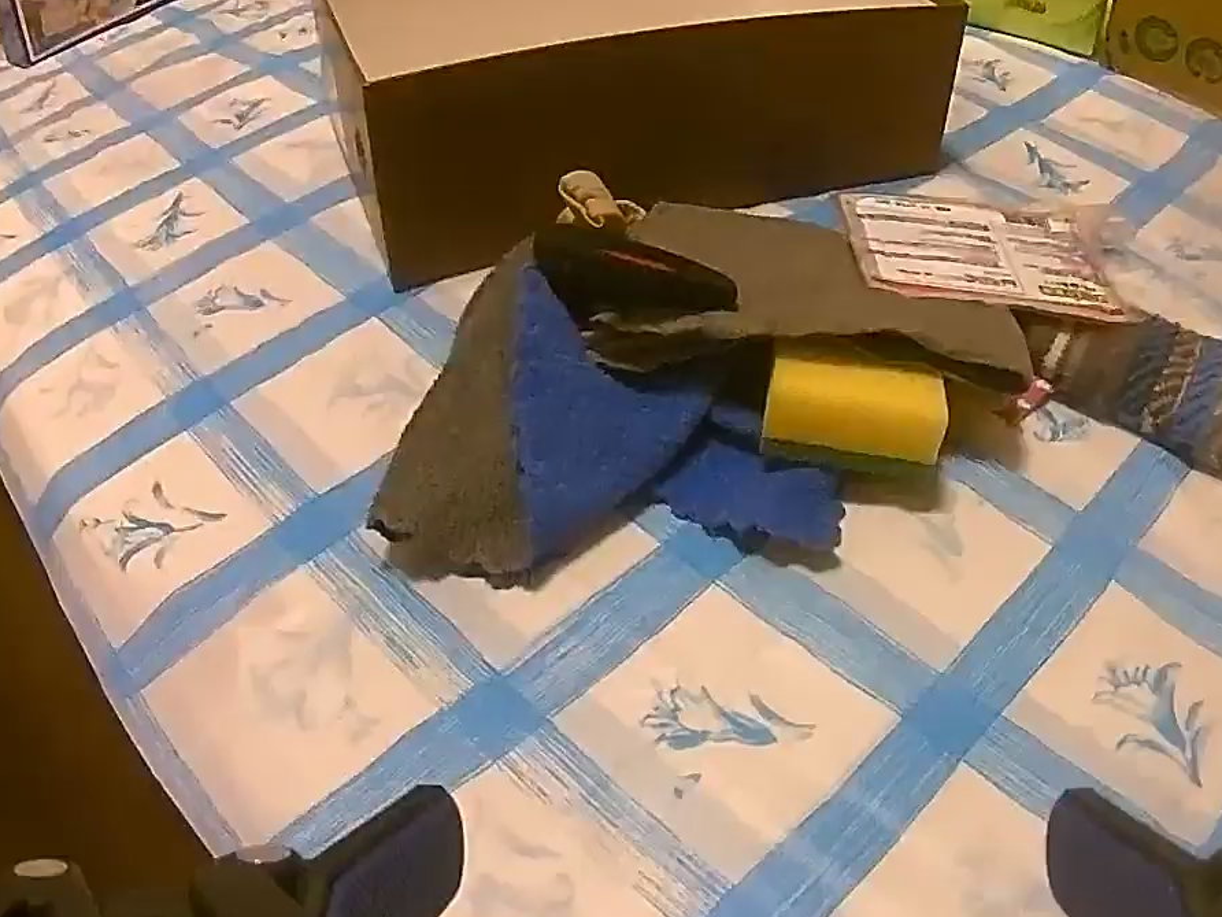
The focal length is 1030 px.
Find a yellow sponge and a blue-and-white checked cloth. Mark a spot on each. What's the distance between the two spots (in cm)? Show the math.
Yellow sponge: at (855, 407), depth ≈ 39.1 cm
Blue-and-white checked cloth: at (787, 723), depth ≈ 35.0 cm
Difference in the image plane ≈ 11.8 cm
Depth difference = 39.1 − 35.0 = 4.1 cm
Distance = √(difference in the image plane² + depth difference²) = √(11.8² + 4.1²) = 12.5 cm
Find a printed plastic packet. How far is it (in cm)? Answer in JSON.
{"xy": [978, 250], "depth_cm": 49.1}
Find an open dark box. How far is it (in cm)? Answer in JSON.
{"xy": [650, 92], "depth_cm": 47.2}
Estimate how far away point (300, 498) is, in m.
0.399
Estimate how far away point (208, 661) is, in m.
0.344
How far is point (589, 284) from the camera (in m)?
0.390
